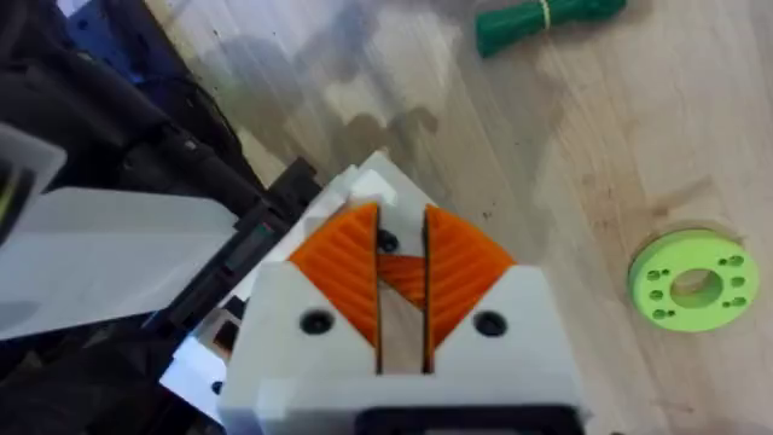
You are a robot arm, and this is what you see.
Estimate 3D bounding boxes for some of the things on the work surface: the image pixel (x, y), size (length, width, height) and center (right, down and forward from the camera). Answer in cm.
- lime green round disc: [728, 284], [9.5, 8.8, 2.1], [25.1, 5.0, 36.6] cm

